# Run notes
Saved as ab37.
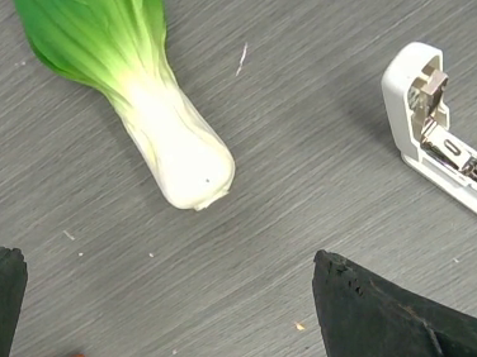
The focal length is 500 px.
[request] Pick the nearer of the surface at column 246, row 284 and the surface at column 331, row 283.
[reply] The surface at column 331, row 283
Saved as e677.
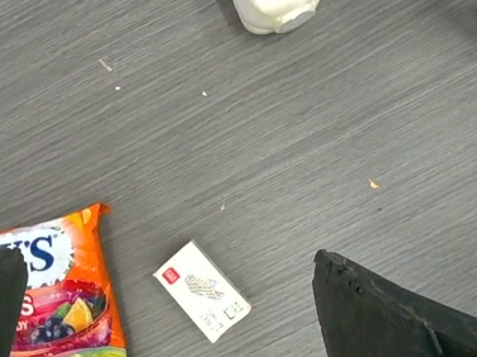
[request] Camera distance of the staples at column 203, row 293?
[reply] Roughly 285mm
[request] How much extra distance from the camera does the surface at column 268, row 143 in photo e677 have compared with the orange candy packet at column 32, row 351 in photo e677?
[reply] Roughly 50mm
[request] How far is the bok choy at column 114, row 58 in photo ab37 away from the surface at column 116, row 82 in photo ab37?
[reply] Roughly 15mm
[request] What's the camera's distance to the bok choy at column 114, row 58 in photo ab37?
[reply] Roughly 319mm
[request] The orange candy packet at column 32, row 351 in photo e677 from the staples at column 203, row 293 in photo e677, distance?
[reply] Roughly 102mm
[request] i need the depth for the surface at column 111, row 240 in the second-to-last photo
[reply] Roughly 368mm
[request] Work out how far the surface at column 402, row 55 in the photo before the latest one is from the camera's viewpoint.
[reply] Roughly 255mm
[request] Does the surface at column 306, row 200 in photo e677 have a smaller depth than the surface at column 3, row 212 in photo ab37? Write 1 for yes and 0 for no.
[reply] 1
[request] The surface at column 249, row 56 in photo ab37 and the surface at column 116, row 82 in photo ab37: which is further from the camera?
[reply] The surface at column 249, row 56 in photo ab37
